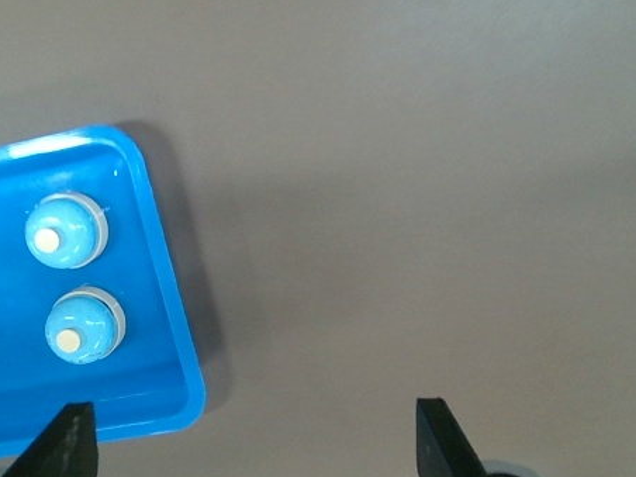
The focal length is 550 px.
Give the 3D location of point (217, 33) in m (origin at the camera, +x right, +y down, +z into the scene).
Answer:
(-0.078, -0.160, 0.413)

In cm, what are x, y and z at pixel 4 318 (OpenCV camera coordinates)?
(-28.3, 7.3, 48.0)

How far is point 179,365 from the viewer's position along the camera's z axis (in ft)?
1.578

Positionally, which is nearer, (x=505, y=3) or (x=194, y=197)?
(x=505, y=3)

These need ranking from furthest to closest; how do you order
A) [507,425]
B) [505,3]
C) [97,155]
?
[507,425] > [97,155] > [505,3]

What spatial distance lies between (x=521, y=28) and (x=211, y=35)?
234 millimetres

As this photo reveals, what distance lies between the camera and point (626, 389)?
465mm

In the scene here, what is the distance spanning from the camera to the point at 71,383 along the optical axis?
1.616 ft

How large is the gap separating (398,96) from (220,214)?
0.171 meters

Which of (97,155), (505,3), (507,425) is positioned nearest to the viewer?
(505,3)

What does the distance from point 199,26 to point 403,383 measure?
33.8 cm

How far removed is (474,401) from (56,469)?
1.343 ft

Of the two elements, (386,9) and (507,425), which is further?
(507,425)

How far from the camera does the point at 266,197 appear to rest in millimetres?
442

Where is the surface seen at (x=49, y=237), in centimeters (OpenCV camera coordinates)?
(-20.8, -0.1, 41.2)

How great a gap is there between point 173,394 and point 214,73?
0.276 meters

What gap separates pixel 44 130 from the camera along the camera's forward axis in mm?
438

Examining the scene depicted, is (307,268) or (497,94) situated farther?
(307,268)

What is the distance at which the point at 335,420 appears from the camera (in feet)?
1.594

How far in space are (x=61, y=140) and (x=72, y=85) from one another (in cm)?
5.5

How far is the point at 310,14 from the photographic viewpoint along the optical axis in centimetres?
40.7

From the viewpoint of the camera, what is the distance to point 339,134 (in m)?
0.427

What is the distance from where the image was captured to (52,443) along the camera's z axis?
12.4cm
